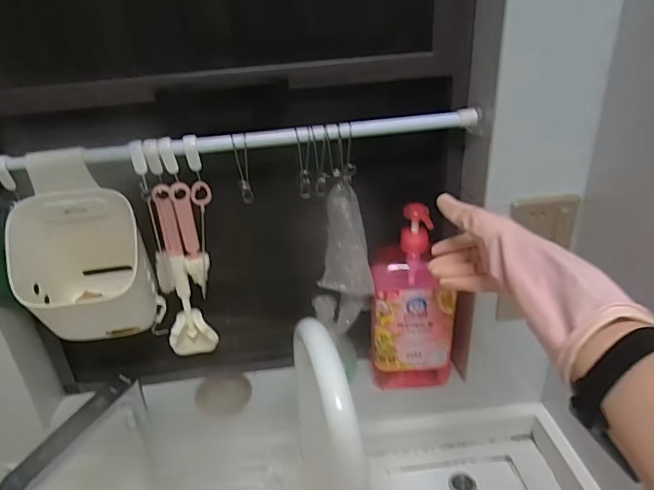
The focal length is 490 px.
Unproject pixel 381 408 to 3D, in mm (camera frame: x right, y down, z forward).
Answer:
(92, 278, 845)

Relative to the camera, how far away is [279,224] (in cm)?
77.3

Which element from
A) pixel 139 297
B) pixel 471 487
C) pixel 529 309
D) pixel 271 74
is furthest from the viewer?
pixel 471 487

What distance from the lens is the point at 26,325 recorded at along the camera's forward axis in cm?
67.4

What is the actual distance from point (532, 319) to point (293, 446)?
43.5 cm

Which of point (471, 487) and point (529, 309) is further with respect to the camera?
point (471, 487)

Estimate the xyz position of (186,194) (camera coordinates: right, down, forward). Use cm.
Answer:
(-17.3, -6.2, 60.0)

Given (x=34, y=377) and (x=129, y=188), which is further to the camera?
(x=34, y=377)

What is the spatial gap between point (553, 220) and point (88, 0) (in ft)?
2.016

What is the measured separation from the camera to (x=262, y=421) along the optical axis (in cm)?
73.3

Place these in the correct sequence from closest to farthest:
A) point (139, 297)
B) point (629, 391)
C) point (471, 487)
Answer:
point (629, 391) → point (139, 297) → point (471, 487)

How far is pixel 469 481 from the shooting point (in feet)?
2.415

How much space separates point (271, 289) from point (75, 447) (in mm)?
360

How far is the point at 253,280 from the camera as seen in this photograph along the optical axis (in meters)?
0.784

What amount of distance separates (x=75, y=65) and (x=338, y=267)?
0.406 metres

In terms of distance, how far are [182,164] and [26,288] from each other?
256 millimetres

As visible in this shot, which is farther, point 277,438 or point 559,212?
point 277,438

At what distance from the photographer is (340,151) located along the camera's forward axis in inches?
23.67

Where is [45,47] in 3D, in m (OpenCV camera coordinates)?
(-0.320, -0.225, 0.549)

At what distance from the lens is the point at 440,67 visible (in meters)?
0.610

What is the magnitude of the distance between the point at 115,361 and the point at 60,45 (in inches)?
17.81

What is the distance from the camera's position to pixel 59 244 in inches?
25.40

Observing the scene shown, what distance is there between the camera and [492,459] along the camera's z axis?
2.549 ft
